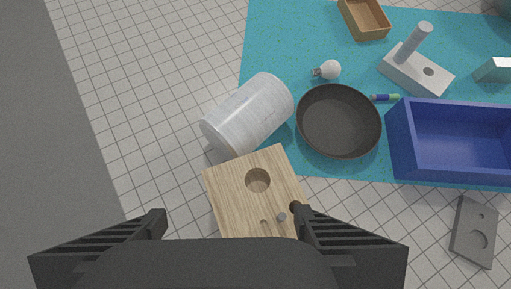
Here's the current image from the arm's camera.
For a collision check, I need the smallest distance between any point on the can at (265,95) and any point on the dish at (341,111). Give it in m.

0.006

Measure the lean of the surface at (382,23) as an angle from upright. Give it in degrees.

1

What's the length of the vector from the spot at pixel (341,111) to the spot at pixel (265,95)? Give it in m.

0.143

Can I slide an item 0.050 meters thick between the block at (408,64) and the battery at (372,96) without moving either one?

no

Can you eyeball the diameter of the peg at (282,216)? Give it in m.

0.008

